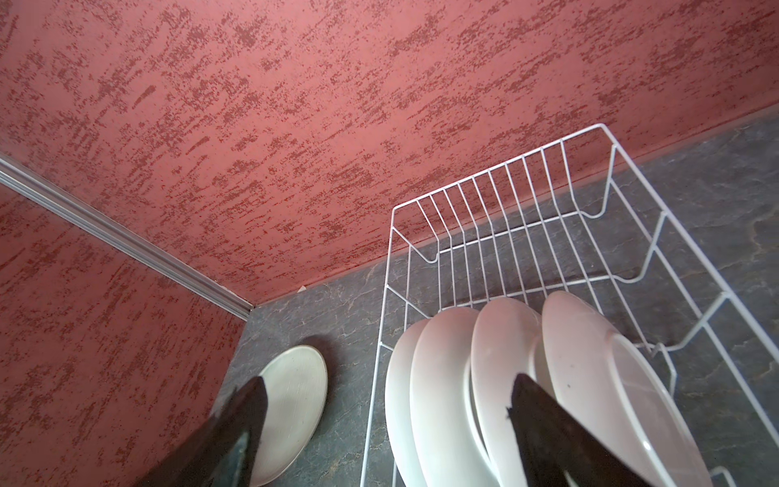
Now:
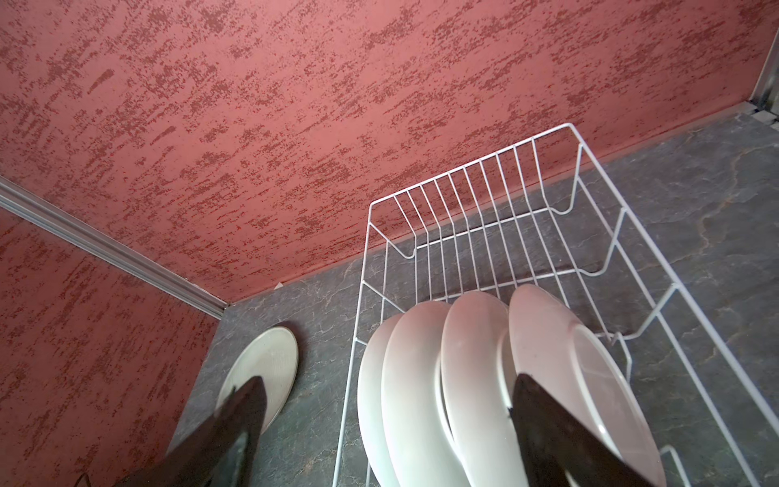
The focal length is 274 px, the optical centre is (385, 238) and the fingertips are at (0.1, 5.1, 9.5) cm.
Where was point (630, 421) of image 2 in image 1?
[676, 439]
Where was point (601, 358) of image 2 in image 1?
[641, 370]
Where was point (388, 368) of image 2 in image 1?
[415, 373]
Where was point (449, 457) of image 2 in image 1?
[479, 465]
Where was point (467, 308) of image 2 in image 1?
[495, 315]
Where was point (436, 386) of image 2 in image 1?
[466, 392]
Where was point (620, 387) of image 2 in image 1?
[663, 401]
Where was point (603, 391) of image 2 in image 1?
[646, 406]
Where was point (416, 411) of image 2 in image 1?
[445, 416]
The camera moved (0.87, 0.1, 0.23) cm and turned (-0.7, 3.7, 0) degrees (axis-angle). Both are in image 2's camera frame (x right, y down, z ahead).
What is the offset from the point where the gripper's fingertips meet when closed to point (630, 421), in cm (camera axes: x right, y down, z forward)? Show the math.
Match in image 1: (676, 439)
Lens distortion: small
Corrected for the turn = (676, 439) rotated by (0.7, -3.7, 0) degrees = (639, 422)
Disparity in x = 639 - 630 = 9 px, too small to triangulate
Estimated depth ≈ 21.9 cm
Right of the camera ≈ 19.7 cm
Down from the camera ≈ 13.7 cm
Offset = (right, down, depth) - fingertips = (19.7, 13.7, 21.9) - (0.1, 5.1, 9.5) = (19.6, 8.6, 12.4) cm
If I closed now, would that point be between the fingertips? no
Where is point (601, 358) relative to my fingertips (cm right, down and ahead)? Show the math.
Match in image 1: (641, 370)
Lens distortion: small
Corrected for the turn = (641, 370) rotated by (0.7, -3.7, 0) degrees = (608, 359)
Disparity in x = 608 - 601 = 7 px, too small to triangulate
Estimated depth ≈ 24.1 cm
Right of the camera ≈ 19.1 cm
Down from the camera ≈ 9.8 cm
Offset = (right, down, depth) - fingertips = (19.1, 9.8, 24.1) - (0.1, 5.1, 9.5) = (19.0, 4.7, 14.6) cm
If I closed now, would that point be between the fingertips? no
